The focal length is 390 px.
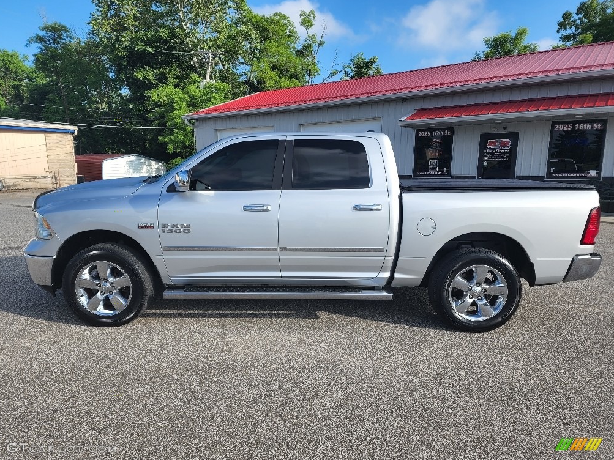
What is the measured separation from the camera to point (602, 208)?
12.2 m

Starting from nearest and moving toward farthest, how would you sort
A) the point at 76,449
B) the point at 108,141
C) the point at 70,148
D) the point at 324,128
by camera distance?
the point at 76,449, the point at 324,128, the point at 70,148, the point at 108,141

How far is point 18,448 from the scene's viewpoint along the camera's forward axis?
222 centimetres

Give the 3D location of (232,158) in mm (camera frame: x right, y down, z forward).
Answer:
(-760, -726, 3995)

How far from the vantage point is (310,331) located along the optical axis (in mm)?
3874

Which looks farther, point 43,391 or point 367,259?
point 367,259

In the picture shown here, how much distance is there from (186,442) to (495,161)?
13.6 m

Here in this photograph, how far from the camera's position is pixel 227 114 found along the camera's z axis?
19121 mm

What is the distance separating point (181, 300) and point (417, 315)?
2.79 meters

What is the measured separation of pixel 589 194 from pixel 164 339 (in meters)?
4.22

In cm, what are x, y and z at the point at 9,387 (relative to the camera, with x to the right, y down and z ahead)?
(-218, 115, 286)

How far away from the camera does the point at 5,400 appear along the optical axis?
2697 mm

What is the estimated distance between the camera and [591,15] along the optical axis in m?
34.2

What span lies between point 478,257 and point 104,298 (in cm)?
371

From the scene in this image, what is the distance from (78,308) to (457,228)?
3.81m

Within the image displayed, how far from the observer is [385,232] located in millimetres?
3794

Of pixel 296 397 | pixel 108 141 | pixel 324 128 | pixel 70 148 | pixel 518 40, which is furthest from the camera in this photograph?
pixel 108 141

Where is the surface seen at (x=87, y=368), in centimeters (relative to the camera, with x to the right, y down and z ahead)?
(-176, 111, 313)

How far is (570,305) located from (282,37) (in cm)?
4213

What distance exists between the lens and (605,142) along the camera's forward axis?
1158 cm

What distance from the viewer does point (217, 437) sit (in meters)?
2.32

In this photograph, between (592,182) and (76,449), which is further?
(592,182)

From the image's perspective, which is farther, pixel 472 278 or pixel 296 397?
pixel 472 278
